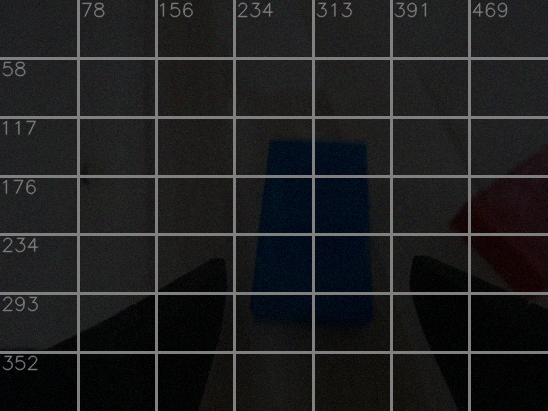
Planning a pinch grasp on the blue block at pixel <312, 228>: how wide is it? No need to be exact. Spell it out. Three centimetres
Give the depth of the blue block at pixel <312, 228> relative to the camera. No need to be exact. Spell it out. Eleven centimetres
